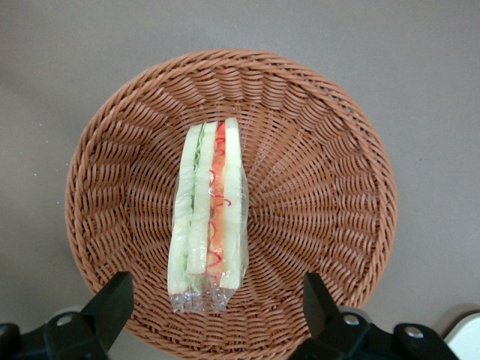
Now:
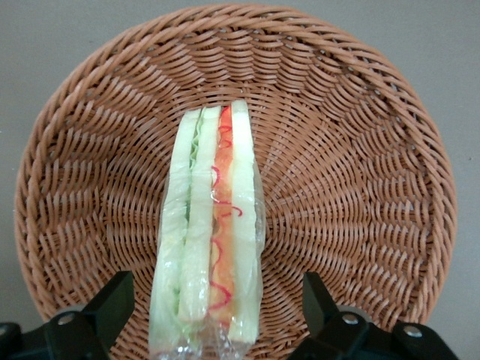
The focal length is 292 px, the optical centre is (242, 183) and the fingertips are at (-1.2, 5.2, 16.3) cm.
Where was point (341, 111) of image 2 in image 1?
[312, 124]
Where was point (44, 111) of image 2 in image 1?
[87, 128]
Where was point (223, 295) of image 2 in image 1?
[216, 258]
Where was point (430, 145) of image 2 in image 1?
[376, 152]
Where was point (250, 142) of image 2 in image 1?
[239, 150]
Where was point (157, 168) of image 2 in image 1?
[169, 169]
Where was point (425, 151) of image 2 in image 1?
[371, 157]
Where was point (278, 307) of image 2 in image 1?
[265, 278]
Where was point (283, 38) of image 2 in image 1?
[263, 73]
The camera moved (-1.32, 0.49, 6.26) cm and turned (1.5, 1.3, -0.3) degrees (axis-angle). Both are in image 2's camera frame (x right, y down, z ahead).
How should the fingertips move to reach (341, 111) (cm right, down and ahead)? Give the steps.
Same point in image 1: (312, 124)
Lens distortion: small
Corrected for the turn = (312, 124) rotated by (-1.5, -1.3, 0.3) degrees = (305, 133)
Disparity in x = 305 - 341 = -36 px
Pixels from centre = 305 - 242 = 63 px
Depth = (focal length · move right - pixels from centre · move ahead) / disparity = (292 · (-1.32) - 63 · 6.26) / (-36) = (-385.44 - 394.38) / (-36) = -779.82 / (-36) = 21.7 cm
Right of the camera = (x - centre x) · depth / focal length = (341 - 242) · 21.7 / 292 = 7.4 cm
Down from the camera = (y - centre y) · depth / focal length = (111 - 183) · 21.7 / 292 = -5.4 cm
From the fingertips = (right, down, depth) - fingertips = (7.4, -5.4, 21.7) - (-1.2, 5.2, 16.3) = (8.6, -10.6, 5.4) cm
Between the fingers? no
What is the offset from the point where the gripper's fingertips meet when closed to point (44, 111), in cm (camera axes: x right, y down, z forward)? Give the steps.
Same point in image 1: (87, 128)
Lens distortion: small
Corrected for the turn = (87, 128) rotated by (-1.5, -1.3, 0.3) degrees = (79, 134)
Disparity in x = 79 - 44 = 35 px
Pixels from centre = 79 - 242 = -163 px
Depth = (focal length · move right - pixels from centre · move ahead) / disparity = (292 · (-1.32) - (-163) · 6.26) / 35 = (-385.44 - (-1020.38)) / 35 = 634.94 / 35 = 18.1 cm
Right of the camera = (x - centre x) · depth / focal length = (44 - 242) · 18.1 / 292 = -12.3 cm
Down from the camera = (y - centre y) · depth / focal length = (111 - 183) · 18.1 / 292 = -4.5 cm
From the fingertips = (right, down, depth) - fingertips = (-12.3, -4.5, 18.1) - (-1.2, 5.2, 16.3) = (-11.1, -9.7, 1.8) cm
Between the fingers? no
